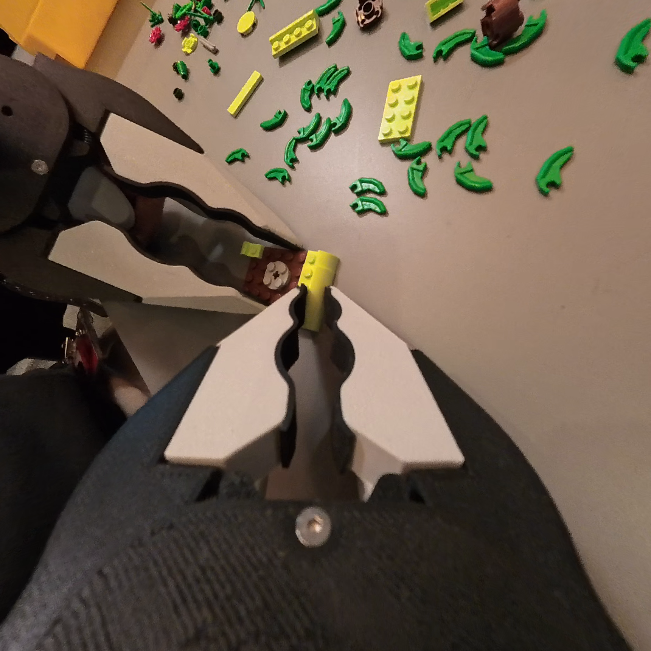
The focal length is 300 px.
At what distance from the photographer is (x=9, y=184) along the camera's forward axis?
4.63 inches

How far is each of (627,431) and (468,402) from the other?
0.069 meters

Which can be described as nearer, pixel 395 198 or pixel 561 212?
pixel 561 212

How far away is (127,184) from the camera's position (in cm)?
13.4

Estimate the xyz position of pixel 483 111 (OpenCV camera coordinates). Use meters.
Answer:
(0.071, -0.096, 0.136)

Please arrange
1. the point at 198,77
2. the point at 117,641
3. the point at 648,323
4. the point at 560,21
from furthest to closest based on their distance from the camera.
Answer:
the point at 198,77 > the point at 560,21 > the point at 648,323 > the point at 117,641

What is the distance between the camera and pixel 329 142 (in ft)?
0.560

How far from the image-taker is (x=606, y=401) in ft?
0.351

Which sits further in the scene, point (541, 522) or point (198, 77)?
point (198, 77)

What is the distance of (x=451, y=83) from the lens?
0.144 metres

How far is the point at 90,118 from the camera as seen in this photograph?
0.126m

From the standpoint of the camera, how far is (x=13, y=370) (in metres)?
0.282

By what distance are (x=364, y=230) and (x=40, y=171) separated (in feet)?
0.470

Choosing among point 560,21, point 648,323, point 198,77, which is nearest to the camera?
point 648,323

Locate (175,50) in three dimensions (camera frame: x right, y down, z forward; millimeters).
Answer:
(-131, -240, 254)

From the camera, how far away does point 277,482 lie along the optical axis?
0.511ft

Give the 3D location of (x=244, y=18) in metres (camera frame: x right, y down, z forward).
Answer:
(-0.060, -0.225, 0.215)

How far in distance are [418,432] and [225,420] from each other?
0.147 ft

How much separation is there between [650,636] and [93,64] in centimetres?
56.8

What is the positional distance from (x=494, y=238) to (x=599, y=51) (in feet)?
0.267

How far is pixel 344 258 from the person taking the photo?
157 mm

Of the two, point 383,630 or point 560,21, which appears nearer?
point 383,630

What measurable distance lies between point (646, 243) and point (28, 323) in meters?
0.398
